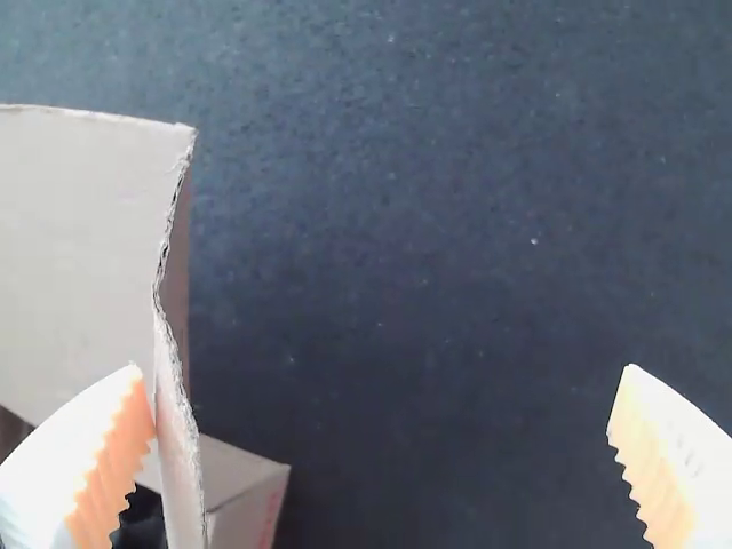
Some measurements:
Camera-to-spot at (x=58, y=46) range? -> About 33.7 cm from the camera.
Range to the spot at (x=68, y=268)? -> The spot at (x=68, y=268) sits about 16.9 cm away.
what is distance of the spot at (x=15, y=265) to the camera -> Close to 17.6 cm.
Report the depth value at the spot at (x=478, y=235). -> 28.0 cm from the camera.
